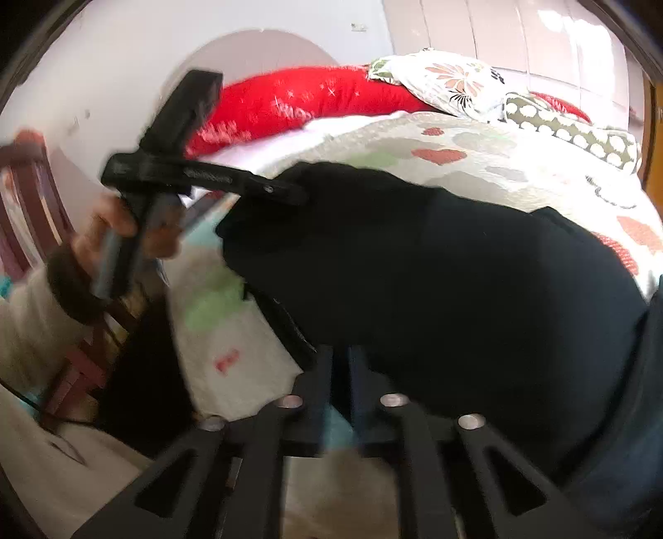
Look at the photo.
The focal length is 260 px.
Taking depth into account, the pants @ (456, 270) and the spot at (209, 341) are 19 cm apart.
The depth of the spot at (340, 165) is 24 cm.
As the crow flies, the spot at (384, 426) to the spot at (439, 353) is 7 cm.
The picture puts the pants @ (456, 270) at a depth of 15 cm.
